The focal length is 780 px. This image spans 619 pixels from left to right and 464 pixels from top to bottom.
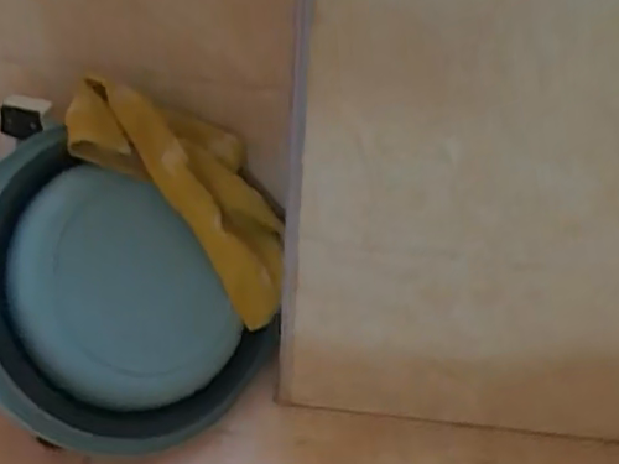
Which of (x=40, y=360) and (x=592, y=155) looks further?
(x=40, y=360)

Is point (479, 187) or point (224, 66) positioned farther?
point (224, 66)

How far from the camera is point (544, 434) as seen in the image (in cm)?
90.5

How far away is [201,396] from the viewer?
2.815 feet

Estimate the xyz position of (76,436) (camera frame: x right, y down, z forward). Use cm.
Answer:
(-23.7, 20.8, 78.5)

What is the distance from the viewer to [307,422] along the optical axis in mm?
908

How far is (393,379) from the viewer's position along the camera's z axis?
86.4 cm

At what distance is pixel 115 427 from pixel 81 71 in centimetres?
37.4

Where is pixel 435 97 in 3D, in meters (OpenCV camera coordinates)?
(0.096, -0.103, 0.592)

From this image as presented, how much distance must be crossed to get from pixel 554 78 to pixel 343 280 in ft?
0.935

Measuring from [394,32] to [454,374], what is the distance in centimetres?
43.9

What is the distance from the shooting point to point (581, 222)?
2.254 ft

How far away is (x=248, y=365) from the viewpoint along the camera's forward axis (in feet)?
2.950

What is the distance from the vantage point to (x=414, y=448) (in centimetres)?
88.8

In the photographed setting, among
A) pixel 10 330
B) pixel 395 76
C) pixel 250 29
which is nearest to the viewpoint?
pixel 395 76

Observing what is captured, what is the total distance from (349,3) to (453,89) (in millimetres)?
106

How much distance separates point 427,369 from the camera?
0.844 meters

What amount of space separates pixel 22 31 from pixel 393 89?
1.602 feet

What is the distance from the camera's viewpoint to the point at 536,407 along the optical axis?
2.859ft

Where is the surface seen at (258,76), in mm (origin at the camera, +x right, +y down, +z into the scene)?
(-58, -177, 881)

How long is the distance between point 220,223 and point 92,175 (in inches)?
5.66

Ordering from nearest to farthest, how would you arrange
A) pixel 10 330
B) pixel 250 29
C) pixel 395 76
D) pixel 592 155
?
pixel 395 76 → pixel 592 155 → pixel 10 330 → pixel 250 29

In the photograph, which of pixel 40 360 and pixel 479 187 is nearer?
pixel 479 187
